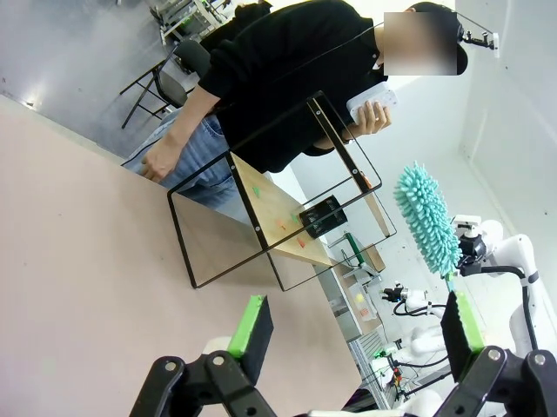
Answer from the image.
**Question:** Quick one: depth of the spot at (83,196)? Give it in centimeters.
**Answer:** 47.5cm

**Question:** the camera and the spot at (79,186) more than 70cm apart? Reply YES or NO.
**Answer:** NO

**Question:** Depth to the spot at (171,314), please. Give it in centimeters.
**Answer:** 55.1cm

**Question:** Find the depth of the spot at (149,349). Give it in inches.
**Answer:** 17.2in

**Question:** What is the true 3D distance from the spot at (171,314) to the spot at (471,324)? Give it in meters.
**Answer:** 0.548m

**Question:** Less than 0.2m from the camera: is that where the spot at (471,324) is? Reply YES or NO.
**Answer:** YES

